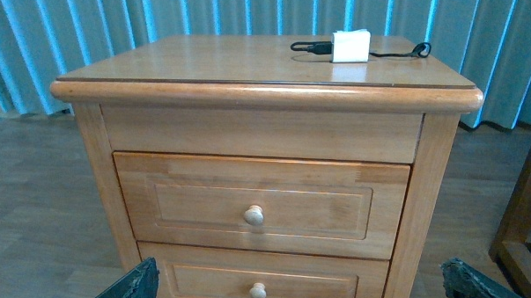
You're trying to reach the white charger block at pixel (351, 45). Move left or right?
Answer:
Right.
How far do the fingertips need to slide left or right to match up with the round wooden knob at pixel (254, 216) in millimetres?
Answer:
Left: 24 mm.
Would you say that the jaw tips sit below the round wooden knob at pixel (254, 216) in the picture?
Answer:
Yes.
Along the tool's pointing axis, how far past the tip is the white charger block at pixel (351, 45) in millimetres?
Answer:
Around 419 mm.
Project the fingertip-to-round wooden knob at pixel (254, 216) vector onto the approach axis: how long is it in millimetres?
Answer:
Around 296 mm.
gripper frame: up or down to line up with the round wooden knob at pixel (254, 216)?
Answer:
Down.
